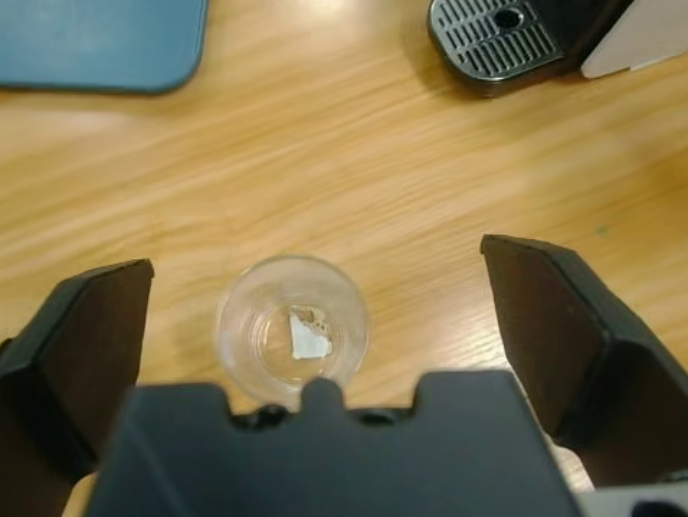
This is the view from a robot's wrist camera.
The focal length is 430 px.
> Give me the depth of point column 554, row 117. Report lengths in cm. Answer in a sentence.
In this image, the depth of point column 554, row 117 is roughly 32.7 cm.
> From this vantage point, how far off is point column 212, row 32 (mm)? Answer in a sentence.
Relative to the camera, point column 212, row 32 sits at a depth of 332 mm.
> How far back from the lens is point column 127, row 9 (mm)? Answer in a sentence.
Point column 127, row 9 has a depth from the camera of 329 mm.
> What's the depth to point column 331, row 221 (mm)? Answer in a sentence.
Looking through the camera, point column 331, row 221 is about 296 mm away.
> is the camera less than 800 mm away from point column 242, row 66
Yep
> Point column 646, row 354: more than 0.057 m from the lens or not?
Yep
